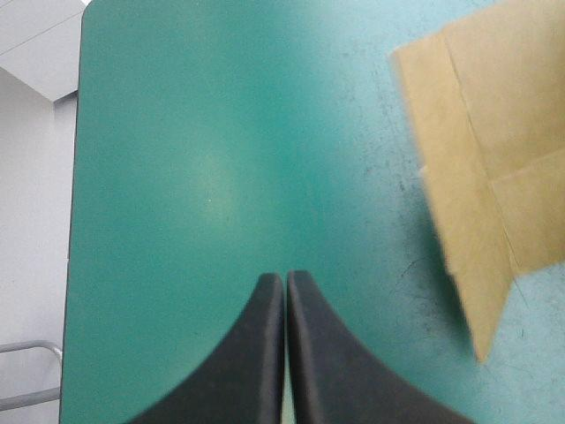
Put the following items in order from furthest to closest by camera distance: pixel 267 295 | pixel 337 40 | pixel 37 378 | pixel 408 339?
pixel 37 378 > pixel 337 40 > pixel 408 339 > pixel 267 295

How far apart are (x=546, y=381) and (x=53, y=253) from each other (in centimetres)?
176.3

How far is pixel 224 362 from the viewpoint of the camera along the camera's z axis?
0.075 meters

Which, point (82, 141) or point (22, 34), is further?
point (22, 34)

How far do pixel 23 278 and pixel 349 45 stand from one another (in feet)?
5.183

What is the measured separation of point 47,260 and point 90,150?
54.37 inches

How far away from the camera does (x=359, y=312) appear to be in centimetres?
34.4

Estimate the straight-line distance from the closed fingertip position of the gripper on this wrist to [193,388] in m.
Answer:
0.055

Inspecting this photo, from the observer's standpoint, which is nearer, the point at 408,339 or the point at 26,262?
the point at 408,339

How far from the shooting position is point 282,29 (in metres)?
0.478

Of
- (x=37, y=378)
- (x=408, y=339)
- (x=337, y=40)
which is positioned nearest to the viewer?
(x=408, y=339)

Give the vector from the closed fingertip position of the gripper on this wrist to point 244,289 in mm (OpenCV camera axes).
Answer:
(-32, 55, 262)

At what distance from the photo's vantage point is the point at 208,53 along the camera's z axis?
0.502 meters

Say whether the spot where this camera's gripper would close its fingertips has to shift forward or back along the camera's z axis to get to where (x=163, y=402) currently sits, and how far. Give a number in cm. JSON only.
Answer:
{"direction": "back", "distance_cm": 5.6}

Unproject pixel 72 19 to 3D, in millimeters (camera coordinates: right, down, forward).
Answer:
(-735, -608, 1574)

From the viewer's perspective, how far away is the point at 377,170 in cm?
38.2

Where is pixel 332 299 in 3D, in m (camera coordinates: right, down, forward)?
(0.043, 0.089, 0.354)

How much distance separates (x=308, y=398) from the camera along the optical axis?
0.213ft

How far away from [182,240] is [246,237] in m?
0.067

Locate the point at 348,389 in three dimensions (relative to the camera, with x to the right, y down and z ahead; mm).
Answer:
(10, 30, 66)

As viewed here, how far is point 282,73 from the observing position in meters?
0.456

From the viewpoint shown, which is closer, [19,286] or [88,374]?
[88,374]

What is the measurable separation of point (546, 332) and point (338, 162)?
20.1cm

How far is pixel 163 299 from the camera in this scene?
0.405m

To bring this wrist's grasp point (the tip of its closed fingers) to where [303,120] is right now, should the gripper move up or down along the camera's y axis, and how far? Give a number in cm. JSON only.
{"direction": "up", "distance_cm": 10.0}

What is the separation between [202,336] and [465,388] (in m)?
0.209

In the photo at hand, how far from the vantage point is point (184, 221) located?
16.87 inches
